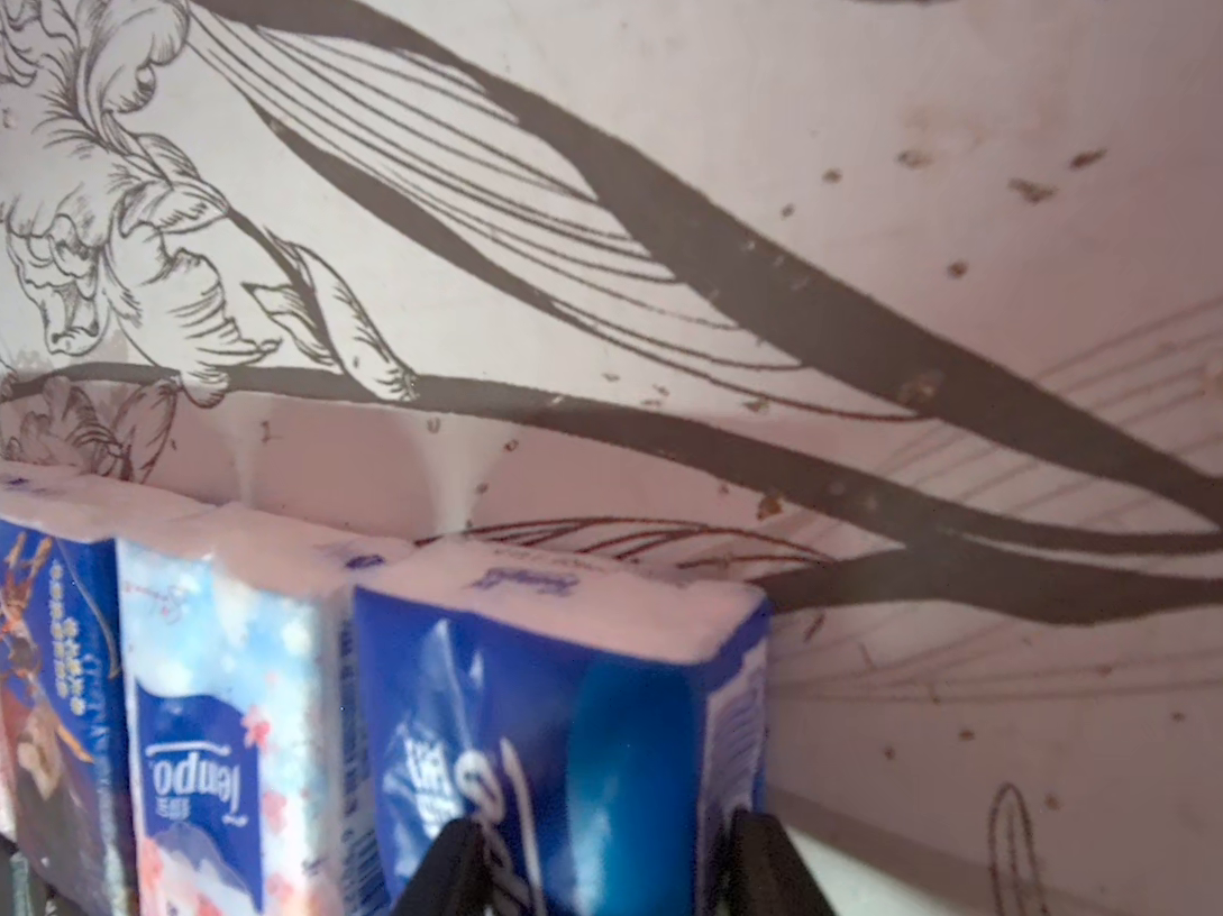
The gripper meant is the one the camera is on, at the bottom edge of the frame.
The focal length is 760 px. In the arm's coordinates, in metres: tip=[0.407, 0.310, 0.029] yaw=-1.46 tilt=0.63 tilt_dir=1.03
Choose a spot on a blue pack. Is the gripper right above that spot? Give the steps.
Blue pack: pixel (563, 685)
Going straight down, the gripper lands at: (611, 862)
Error right in the picture ≈ 0.001 m
Error up in the picture ≈ 0.027 m
Picture right, in the arm's axes = (cos(yaw), sin(yaw)) = (cos(-1.46), sin(-1.46)) = (0.111, -0.994)
Picture up, in the arm's axes = (-sin(yaw), cos(yaw)) = (0.994, 0.111)
Move = error right × picture right + error up × picture up = 0.001 × (0.111, -0.994) + 0.027 × (0.994, 0.111) = (0.027, 0.002) m
Goal = tip + move = (0.407, 0.310) + (0.027, 0.002) = (0.434, 0.312) m
Distance to move = √(0.027² + 0.002²) = 0.027 m
Lined up (within 0.02 m)? 0.027 ≥ 0.02, so no
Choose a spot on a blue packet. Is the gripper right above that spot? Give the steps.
Blue packet: pixel (54, 525)
Going straight down, the gripper lands at: (611, 862)
Error right in the picture ≈ -0.113 m
Error up in the picture ≈ 0.030 m
Picture right, in the arm's axes = (cos(yaw), sin(yaw)) = (cos(-1.46), sin(-1.46)) = (0.111, -0.994)
Picture up, in the arm's axes = (-sin(yaw), cos(yaw)) = (0.994, 0.111)
Move = error right × picture right + error up × picture up = -0.113 × (0.111, -0.994) + 0.030 × (0.994, 0.111) = (0.017, 0.116) m
Goal = tip + move = (0.407, 0.310) + (0.017, 0.116) = (0.424, 0.426) m
Distance to move = √(0.017² + 0.116²) = 0.117 m
Lined up (within 0.02 m)? 0.117 ≥ 0.02, so no
